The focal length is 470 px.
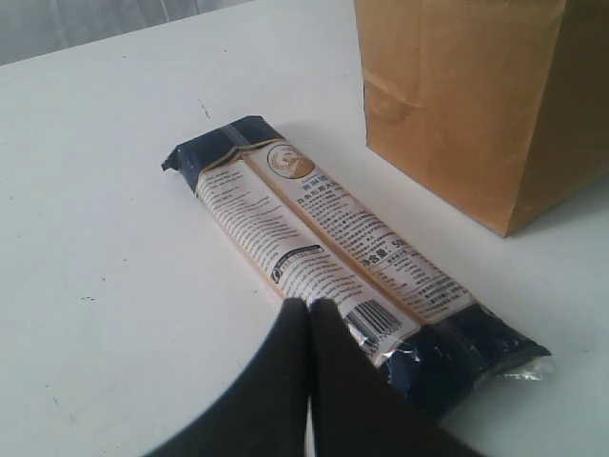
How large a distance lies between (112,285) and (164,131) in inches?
7.24

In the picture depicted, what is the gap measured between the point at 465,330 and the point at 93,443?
0.191 meters

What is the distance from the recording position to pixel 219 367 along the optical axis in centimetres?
25.8

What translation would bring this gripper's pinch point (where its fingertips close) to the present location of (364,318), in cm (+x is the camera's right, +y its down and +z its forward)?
(2.9, 2.3, 11.2)

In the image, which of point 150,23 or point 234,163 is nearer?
point 234,163

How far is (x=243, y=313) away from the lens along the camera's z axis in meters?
0.282

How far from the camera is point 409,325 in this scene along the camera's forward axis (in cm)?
22.7

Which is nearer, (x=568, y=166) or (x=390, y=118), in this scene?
(x=568, y=166)

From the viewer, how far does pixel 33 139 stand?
0.463 metres

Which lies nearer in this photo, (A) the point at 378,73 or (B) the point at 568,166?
(B) the point at 568,166

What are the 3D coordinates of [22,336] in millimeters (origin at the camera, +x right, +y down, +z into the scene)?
(-171, 79, 288)

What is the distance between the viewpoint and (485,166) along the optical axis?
0.285 m

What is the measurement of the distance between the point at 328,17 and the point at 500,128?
0.415 m

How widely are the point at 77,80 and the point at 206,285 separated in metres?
0.379

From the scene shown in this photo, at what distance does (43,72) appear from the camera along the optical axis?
1.905 ft

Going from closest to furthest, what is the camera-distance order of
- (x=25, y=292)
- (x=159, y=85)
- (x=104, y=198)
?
(x=25, y=292)
(x=104, y=198)
(x=159, y=85)

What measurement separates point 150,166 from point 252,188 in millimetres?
126

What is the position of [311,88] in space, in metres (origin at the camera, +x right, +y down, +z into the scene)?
(0.009, -0.123, 0.482)

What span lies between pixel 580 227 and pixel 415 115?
0.128m

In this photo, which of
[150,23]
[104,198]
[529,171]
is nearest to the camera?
[529,171]

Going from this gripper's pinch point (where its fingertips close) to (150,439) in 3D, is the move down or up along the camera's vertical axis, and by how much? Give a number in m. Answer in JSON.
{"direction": "down", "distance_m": 0.083}

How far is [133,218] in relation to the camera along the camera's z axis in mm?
358

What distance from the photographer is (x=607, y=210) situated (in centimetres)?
31.4

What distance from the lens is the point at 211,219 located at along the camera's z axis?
0.348 metres

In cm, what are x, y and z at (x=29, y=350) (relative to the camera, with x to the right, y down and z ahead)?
(-16.2, 8.5, 28.0)

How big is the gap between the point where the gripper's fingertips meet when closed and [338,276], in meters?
0.138

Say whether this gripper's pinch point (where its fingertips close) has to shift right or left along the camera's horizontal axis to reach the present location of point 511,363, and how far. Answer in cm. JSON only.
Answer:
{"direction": "right", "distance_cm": 9.6}
